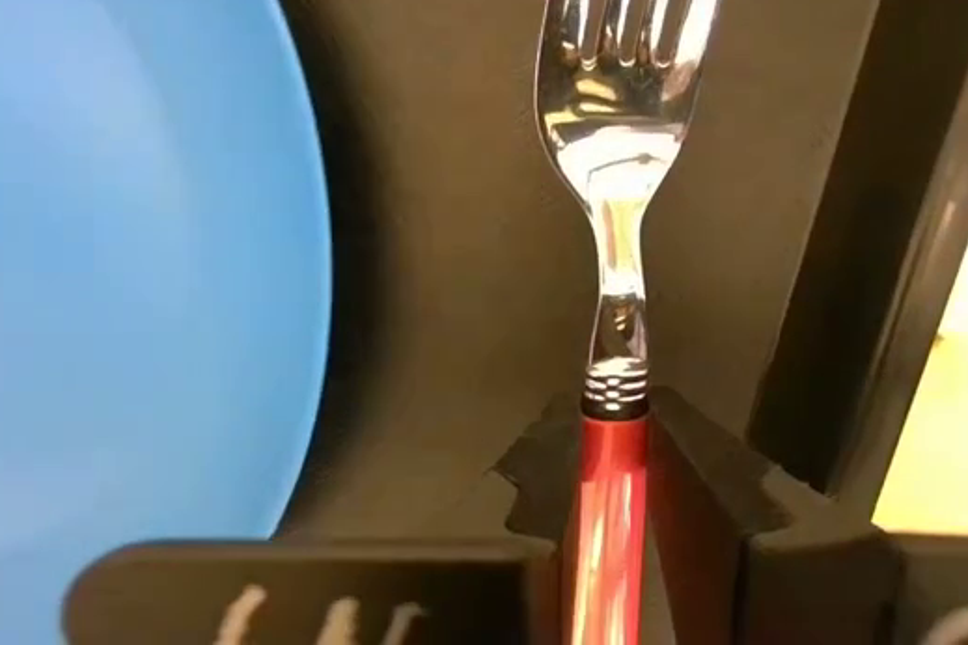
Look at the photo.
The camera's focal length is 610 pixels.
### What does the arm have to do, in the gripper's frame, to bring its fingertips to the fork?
0 centimetres to the right / 6 centimetres up / 1 centimetre forward.

